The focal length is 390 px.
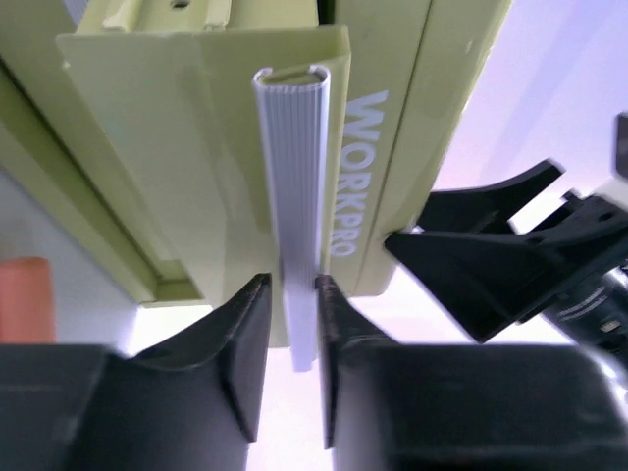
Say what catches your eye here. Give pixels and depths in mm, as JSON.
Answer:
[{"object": "pale ribbed stick", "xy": [297, 186], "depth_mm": 98}]

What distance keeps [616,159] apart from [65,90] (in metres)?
0.313

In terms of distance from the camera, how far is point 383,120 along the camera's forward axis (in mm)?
159

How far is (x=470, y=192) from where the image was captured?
299mm

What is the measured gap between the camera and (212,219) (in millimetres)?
126

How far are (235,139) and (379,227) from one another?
146mm

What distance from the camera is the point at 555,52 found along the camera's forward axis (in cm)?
50.4

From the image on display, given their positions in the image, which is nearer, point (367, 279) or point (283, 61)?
point (283, 61)

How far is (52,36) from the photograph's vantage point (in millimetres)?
139

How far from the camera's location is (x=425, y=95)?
150 millimetres

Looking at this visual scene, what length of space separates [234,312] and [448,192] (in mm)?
243

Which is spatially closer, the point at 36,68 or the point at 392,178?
the point at 36,68

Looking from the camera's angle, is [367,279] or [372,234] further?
[367,279]

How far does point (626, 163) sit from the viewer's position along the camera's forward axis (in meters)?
0.235

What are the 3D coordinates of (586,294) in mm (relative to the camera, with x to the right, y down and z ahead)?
(167, 33, 228)

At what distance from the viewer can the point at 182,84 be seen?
85 mm

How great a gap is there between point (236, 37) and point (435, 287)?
0.195 meters

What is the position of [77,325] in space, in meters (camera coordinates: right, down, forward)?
(-0.136, 0.051, 0.226)
